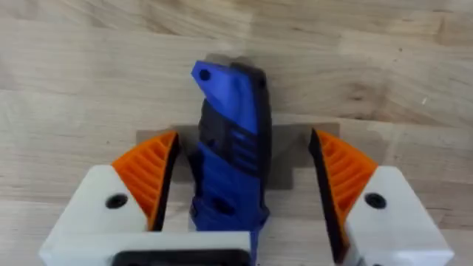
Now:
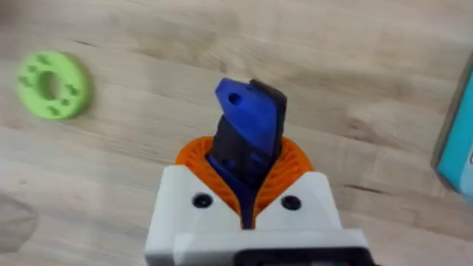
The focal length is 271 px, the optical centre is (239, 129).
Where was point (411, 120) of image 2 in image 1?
[452, 75]
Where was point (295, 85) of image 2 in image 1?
[243, 33]
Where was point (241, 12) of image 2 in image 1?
out of view
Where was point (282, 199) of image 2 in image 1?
on the gripper
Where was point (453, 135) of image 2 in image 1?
out of view
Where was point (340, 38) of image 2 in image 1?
out of view
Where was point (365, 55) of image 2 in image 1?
out of view
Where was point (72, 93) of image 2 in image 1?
out of view
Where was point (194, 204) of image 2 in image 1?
on the gripper
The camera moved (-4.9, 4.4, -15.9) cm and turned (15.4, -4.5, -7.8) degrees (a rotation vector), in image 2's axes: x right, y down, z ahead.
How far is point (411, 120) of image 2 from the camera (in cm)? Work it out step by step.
In image 1: (452, 75)
Lens distortion: small
Without the rotation = (452, 75) rotated by (-15.4, 4.5, 7.8) degrees = (489, 180)
Shift in x = 489 - 411 = 78 px
Pixels from centre = 489 - 239 = 250 px
Depth = (focal length * move right - pixels from centre * move ahead) / shift = (271 * (-4.9) - 250 * (-15.9)) / 78 = (-1327.9 - (-3975)) / 78 = 2647.1 / 78 = 33.9 cm
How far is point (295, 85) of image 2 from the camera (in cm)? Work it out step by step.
In image 1: (243, 33)
Lens distortion: small
Without the rotation = (243, 33) rotated by (-15.4, 4.5, 7.8) degrees = (271, 112)
Shift in y = 112 - 85 = 27 px
Pixels from centre = 112 - 129 = -17 px
Depth = (focal length * move down - pixels from centre * move ahead) / shift = (271 * 4.4 - (-17) * (-15.9)) / 27 = (1192.4 - 270.3) / 27 = 922.1 / 27 = 34.2 cm
